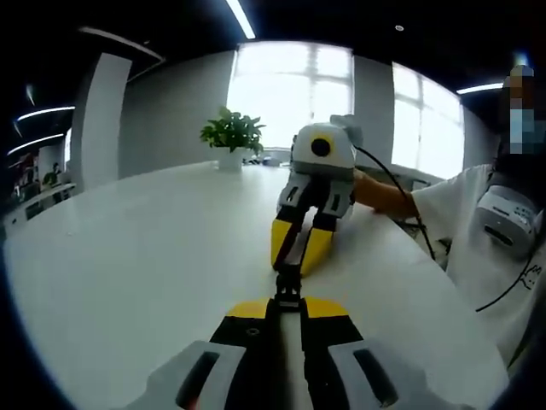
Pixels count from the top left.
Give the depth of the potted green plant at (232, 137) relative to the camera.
2.8 feet
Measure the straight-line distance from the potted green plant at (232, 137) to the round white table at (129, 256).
2.8 feet
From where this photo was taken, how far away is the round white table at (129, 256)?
0.5 feet
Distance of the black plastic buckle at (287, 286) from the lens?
0.5 feet
